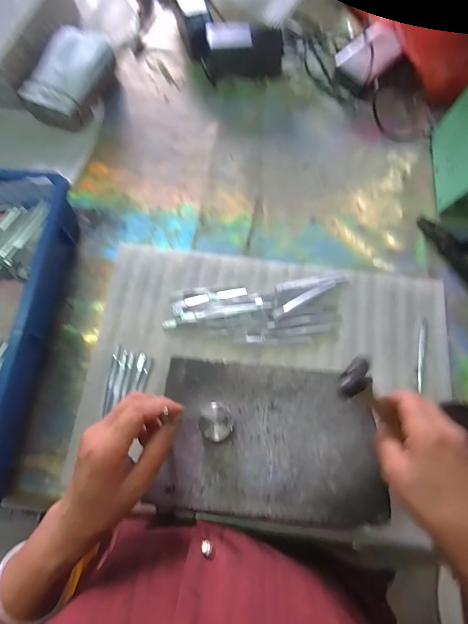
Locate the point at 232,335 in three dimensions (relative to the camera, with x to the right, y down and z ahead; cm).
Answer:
(-0.3, 3.1, 41.8)

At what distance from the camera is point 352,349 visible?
418 mm

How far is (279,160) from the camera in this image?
0.520 metres

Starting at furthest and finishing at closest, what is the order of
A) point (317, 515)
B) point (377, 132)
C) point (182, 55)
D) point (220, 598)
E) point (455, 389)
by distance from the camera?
point (182, 55)
point (377, 132)
point (455, 389)
point (317, 515)
point (220, 598)

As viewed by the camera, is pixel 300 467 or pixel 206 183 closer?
pixel 300 467

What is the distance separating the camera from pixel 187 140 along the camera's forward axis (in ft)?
1.741

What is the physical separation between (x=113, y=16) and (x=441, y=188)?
0.675 metres

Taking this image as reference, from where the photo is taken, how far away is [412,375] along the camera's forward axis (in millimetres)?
408

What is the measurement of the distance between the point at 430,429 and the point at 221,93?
613mm

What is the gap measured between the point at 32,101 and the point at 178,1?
0.330m

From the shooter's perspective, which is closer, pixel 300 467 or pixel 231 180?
pixel 300 467

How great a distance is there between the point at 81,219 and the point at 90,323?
0.165 meters

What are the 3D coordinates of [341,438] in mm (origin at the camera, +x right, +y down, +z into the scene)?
(114, 134, 334)

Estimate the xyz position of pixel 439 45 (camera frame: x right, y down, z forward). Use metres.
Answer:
(0.327, -0.424, 0.501)

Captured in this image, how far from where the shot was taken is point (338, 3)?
64.6 centimetres

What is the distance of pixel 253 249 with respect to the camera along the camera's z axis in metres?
0.463

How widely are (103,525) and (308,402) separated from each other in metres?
0.218

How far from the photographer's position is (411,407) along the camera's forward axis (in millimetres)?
280

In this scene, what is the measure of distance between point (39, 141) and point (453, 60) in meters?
0.683

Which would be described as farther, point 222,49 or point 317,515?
point 222,49

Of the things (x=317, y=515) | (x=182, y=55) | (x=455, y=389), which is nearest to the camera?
(x=317, y=515)

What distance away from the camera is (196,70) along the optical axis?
1.923 feet

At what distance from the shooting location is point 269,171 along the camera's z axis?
1.684 ft
